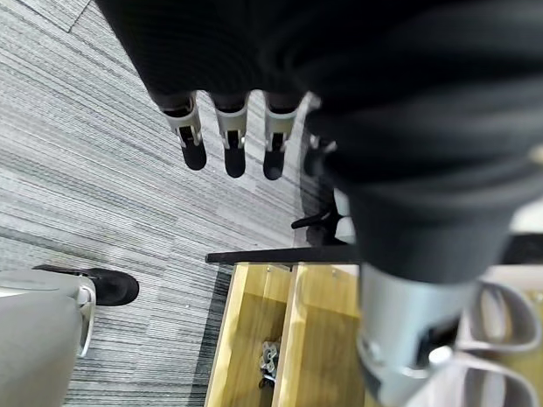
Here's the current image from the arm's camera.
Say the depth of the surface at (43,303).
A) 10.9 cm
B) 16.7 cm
B) 16.7 cm
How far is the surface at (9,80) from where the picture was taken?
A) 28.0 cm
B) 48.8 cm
B) 48.8 cm
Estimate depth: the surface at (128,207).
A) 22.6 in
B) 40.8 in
A) 22.6 in
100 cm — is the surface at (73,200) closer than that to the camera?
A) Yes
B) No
A) Yes
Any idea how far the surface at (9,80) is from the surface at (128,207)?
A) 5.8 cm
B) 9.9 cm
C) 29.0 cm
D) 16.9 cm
C) 29.0 cm
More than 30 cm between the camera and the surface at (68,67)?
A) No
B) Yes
B) Yes
